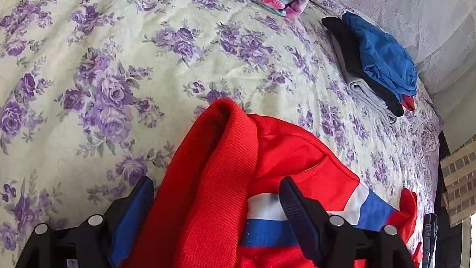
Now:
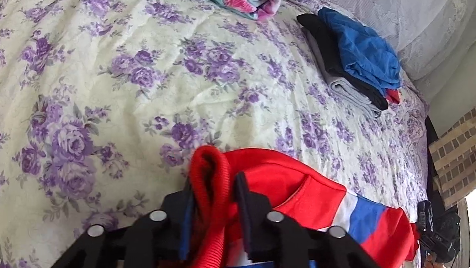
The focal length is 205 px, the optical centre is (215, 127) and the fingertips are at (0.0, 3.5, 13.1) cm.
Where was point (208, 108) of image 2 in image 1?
[241, 82]
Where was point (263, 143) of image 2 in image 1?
[287, 119]
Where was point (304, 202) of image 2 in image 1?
[321, 179]
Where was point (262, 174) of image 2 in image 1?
[286, 143]
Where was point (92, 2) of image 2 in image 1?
out of view
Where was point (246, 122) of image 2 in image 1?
[273, 97]
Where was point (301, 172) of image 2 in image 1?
[320, 151]
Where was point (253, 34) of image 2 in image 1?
[281, 28]
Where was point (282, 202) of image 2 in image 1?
[300, 171]
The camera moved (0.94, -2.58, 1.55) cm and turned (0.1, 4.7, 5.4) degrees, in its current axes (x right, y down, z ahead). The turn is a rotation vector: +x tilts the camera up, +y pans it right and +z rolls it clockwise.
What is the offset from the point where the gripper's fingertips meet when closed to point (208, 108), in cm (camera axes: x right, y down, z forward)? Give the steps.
Same point in image 1: (241, 82)
Lens distortion: small
With the camera's turn undone = (241, 82) rotated by (-0.1, -4.7, -5.4) degrees = (220, 81)
Parallax in y = 81 - 108 = -27 px
Pixels from centre = 81 - 127 = -46 px
Depth = (focal length * move down - pixels from centre * move ahead) / parallax = (205 * (-2.58) - (-46) * 1.55) / (-27) = (-528.9 - (-71.3)) / (-27) = -457.6 / (-27) = 16.9 cm
Right of the camera = (x - centre x) * depth / focal length = (208 - 215) * 16.9 / 205 = -0.6 cm
Down from the camera = (y - centre y) * depth / focal length = (108 - 127) * 16.9 / 205 = -1.6 cm
From the fingertips = (right, down, depth) - fingertips = (-0.6, -1.6, 16.9) - (0.0, 3.5, 13.1) = (-0.6, -5.1, 3.8) cm
Between the fingers? no
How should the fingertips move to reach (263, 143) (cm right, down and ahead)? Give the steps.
Same point in image 1: (287, 119)
Lens distortion: small
With the camera's turn undone = (287, 119) rotated by (-0.1, -4.7, -5.4) degrees = (268, 114)
Parallax in y = 114 - 143 = -29 px
Pixels from centre = 114 - 127 = -13 px
Depth = (focal length * move down - pixels from centre * move ahead) / parallax = (205 * (-2.58) - (-13) * 1.55) / (-29) = (-528.9 - (-20.15)) / (-29) = -508.75 / (-29) = 17.5 cm
Right of the camera = (x - centre x) * depth / focal length = (263 - 215) * 17.5 / 205 = 4.1 cm
Down from the camera = (y - centre y) * depth / focal length = (143 - 127) * 17.5 / 205 = 1.4 cm
From the fingertips = (right, down, depth) - fingertips = (4.1, 1.4, 17.5) - (0.0, 3.5, 13.1) = (4.1, -2.1, 4.4) cm
Between the fingers? no
